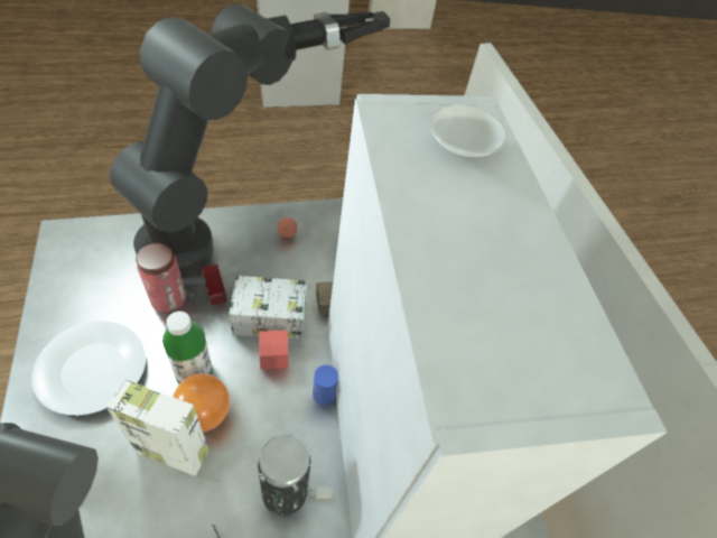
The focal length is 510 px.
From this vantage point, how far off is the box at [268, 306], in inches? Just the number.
32.5
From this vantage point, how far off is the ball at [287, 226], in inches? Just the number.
38.4
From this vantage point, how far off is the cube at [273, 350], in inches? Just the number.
31.5
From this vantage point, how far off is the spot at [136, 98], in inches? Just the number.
88.3
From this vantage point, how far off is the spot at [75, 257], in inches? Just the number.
36.3
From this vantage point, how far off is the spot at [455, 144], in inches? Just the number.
19.8
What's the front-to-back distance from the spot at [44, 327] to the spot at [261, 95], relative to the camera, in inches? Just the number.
59.7
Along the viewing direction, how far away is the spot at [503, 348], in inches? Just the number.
14.4
